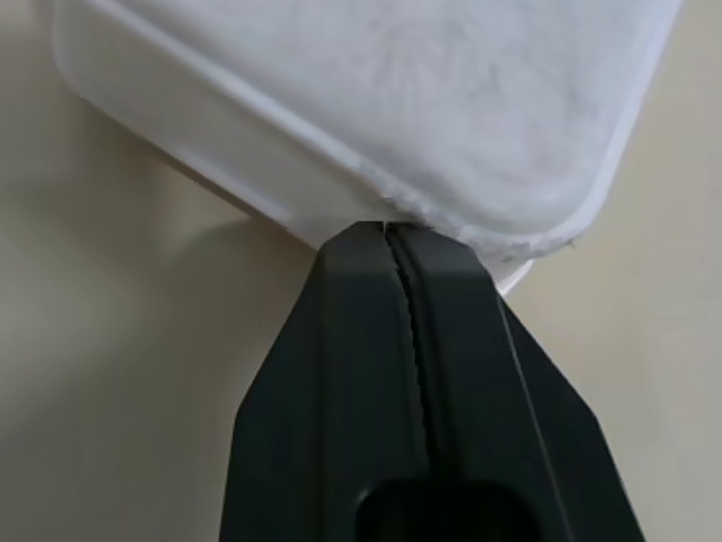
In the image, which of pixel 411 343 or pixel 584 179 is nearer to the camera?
pixel 411 343

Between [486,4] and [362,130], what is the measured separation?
0.090 feet

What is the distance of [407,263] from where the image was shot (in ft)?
0.253

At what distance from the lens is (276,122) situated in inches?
3.61

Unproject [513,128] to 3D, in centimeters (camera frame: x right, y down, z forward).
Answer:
(1.9, -1.8, 9.4)

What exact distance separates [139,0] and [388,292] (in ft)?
0.159

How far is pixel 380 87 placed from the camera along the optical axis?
0.091 meters

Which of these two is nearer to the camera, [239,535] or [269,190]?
[239,535]

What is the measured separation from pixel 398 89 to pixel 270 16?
0.018 metres

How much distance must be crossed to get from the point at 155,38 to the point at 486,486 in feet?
0.213

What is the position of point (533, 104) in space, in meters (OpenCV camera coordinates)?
(0.022, -0.021, 0.096)

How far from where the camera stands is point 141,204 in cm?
11.1

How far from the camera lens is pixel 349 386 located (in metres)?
0.064

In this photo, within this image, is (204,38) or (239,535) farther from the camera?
(204,38)

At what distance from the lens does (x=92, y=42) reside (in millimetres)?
96

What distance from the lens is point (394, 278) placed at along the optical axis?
0.075 m

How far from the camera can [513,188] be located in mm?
91

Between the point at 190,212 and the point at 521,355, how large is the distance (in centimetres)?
6.0

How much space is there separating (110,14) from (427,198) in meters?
0.045

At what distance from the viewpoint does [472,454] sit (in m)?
0.060

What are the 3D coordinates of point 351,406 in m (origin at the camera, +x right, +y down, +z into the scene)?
(-0.001, 0.011, 0.063)
